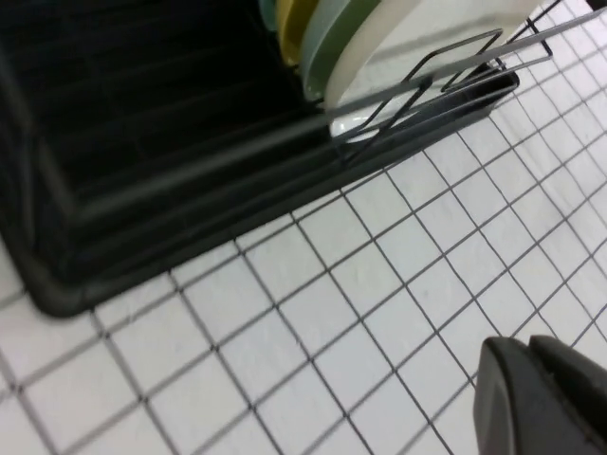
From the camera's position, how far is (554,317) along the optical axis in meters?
0.459

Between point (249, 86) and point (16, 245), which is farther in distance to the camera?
point (249, 86)

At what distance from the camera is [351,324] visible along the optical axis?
0.381 m

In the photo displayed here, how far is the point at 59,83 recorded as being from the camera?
0.351 metres

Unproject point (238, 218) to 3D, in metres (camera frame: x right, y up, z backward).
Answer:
(-0.042, 0.009, -0.359)

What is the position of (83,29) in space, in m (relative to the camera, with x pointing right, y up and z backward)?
(-0.140, 0.129, -0.368)

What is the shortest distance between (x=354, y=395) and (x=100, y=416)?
150 millimetres

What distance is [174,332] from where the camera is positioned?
33.0 cm

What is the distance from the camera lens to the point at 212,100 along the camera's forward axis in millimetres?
390

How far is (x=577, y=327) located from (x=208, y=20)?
36.9 centimetres

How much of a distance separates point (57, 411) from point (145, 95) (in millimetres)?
196

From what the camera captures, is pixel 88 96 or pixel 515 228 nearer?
pixel 88 96

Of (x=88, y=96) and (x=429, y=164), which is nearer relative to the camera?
(x=88, y=96)

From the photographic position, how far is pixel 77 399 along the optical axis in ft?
0.977

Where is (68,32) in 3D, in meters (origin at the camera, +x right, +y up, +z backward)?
(-0.148, 0.125, -0.363)

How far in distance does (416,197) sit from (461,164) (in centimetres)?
6.4

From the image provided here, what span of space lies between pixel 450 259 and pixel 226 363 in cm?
19.6

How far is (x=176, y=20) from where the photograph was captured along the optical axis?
0.400m

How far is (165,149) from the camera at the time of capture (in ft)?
1.195

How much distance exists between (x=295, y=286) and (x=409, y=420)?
0.369 feet

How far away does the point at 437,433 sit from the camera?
1.236 feet
